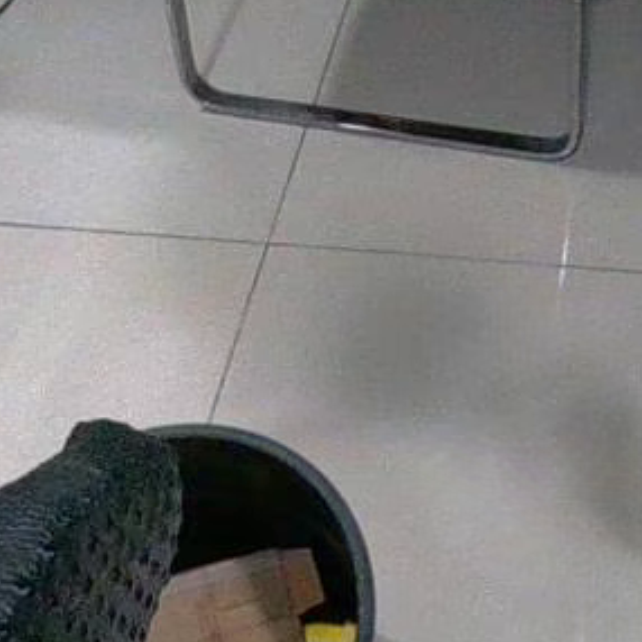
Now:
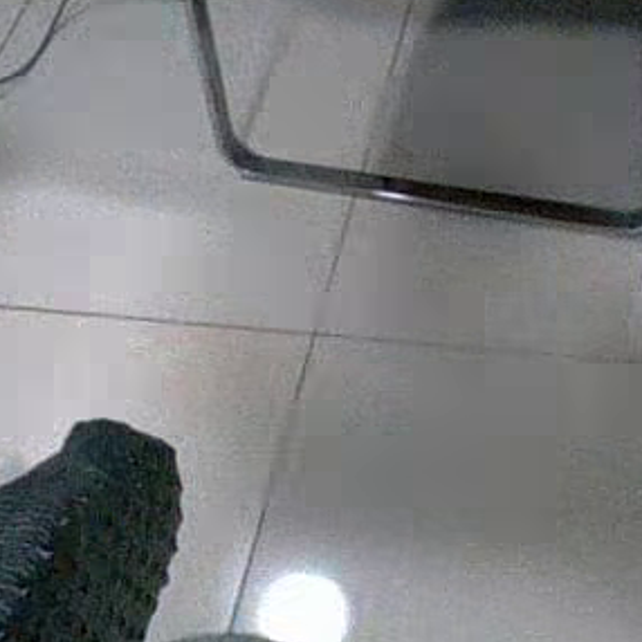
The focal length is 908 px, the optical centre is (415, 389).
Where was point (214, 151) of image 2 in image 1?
[177, 86]
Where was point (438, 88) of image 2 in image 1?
[385, 34]
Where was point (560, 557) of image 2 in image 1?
[485, 427]
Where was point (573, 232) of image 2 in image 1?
[503, 157]
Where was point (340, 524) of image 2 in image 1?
[288, 403]
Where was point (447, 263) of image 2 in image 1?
[390, 183]
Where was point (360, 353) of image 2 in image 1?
[309, 259]
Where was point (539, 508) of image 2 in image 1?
[468, 387]
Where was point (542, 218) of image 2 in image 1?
[475, 145]
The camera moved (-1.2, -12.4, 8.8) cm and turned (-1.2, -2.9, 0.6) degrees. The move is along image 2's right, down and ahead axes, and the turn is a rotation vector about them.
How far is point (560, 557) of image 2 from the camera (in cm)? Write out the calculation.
In image 1: (485, 427)
Lens distortion: small
With the camera's turn undone = (485, 427) rotated by (1.2, 2.9, -0.6) degrees = (532, 407)
Parallax in y = 407 - 557 = -150 px
Pixels from centre = 407 - 389 = 18 px
Depth = (focal length · move down - pixels from centre · move ahead) / parallax = (908 · (-12.4) - 18 · 8.8) / (-150) = (-11259.2 - 158.4) / (-150) = -11417.6 / (-150) = 76.1 cm
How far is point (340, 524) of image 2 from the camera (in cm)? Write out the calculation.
In image 1: (288, 403)
Lens distortion: small
With the camera's turn undone = (288, 403) rotated by (1.2, 2.9, -0.6) degrees = (335, 385)
Parallax in y = 385 - 524 = -139 px
Pixels from centre = 385 - 389 = -4 px
Depth = (focal length · move down - pixels from centre · move ahead) / parallax = (908 · (-12.4) - (-4) · 8.8) / (-139) = (-11259.2 - (-35.2)) / (-139) = -11224 / (-139) = 80.7 cm
